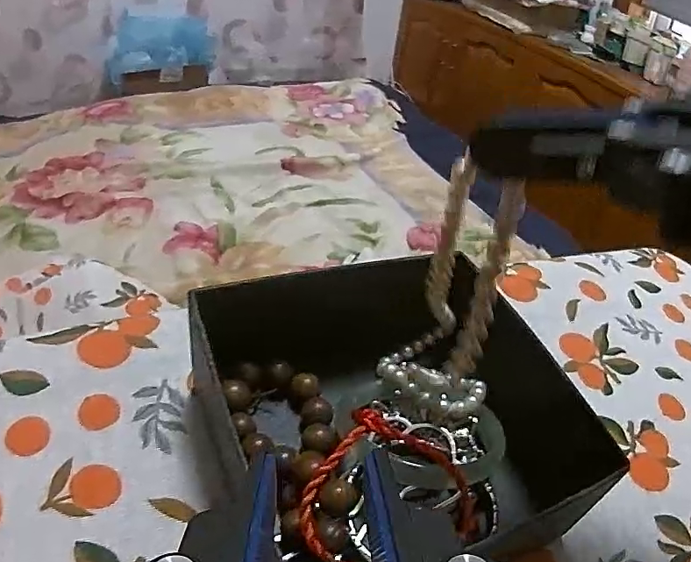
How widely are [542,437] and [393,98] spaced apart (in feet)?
4.342

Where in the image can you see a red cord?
(326, 463)

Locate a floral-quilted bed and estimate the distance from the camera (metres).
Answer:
[147, 174], 0.961 metres

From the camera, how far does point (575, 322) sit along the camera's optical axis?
317 mm

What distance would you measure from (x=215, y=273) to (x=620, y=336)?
1.816 ft

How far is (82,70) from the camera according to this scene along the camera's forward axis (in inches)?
66.45

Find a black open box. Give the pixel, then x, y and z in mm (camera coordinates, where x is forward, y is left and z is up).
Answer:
(551, 385), at (203, -83, -41)

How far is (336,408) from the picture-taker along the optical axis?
236 millimetres

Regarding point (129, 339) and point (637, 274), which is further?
point (637, 274)

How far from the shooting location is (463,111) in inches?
74.53

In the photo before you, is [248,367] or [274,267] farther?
[274,267]

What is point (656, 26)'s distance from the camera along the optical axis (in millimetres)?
1548

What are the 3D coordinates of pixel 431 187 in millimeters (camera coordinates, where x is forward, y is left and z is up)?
(1065, -173, 189)

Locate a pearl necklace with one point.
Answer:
[488,275]

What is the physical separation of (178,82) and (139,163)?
0.812 metres

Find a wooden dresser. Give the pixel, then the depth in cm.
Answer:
(498, 60), 167.4 cm

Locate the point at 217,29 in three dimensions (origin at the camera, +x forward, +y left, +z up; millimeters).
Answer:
(1817, 464, 947)

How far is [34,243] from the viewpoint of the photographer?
749 mm

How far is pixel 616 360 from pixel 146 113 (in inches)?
45.31

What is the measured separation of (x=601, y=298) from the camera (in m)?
0.342

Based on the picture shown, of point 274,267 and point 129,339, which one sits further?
point 274,267

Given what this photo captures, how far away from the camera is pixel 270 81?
199.0 centimetres
